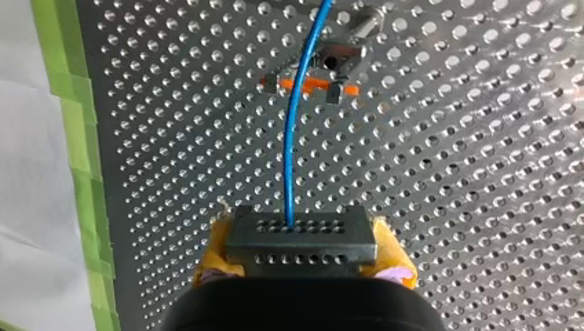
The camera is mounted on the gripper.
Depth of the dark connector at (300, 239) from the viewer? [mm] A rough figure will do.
112 mm.
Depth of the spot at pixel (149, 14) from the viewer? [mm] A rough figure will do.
342 mm.
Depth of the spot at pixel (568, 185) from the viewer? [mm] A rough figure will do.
304 mm.
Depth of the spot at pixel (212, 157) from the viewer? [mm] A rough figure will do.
390 mm.
